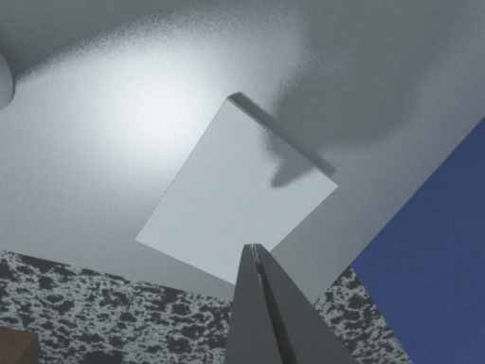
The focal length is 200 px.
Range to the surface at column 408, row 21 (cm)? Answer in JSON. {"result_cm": 19.1}
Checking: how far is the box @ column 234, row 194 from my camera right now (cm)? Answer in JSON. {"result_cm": 22.4}
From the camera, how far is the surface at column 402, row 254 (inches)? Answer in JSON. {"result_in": 20.5}
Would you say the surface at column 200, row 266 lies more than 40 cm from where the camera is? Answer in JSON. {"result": false}
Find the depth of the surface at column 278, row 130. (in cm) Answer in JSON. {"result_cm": 23.2}
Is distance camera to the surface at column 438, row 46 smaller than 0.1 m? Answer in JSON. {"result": false}
